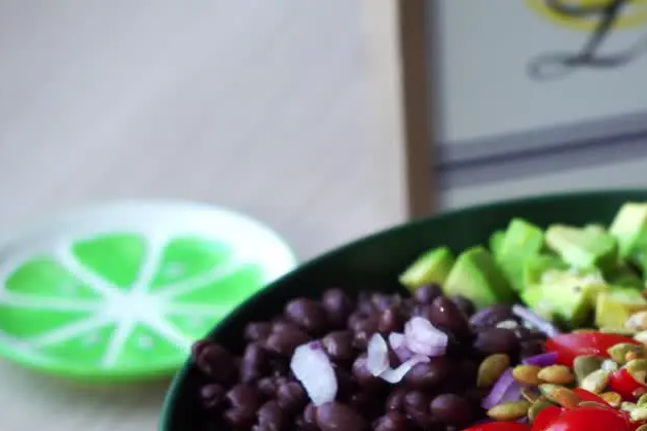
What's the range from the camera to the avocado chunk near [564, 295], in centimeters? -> The avocado chunk near [564, 295] sits about 70.3 cm away.
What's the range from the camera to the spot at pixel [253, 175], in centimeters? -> The spot at pixel [253, 175] sits about 93.3 cm away.
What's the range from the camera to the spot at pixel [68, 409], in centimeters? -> The spot at pixel [68, 409] sits about 79.4 cm away.
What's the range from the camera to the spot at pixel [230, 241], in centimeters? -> The spot at pixel [230, 241] sits about 85.9 cm away.
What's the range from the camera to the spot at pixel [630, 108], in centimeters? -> The spot at pixel [630, 108] sits about 86.2 cm away.
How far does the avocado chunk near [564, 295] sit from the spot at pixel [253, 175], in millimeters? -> My estimate is 270 mm.
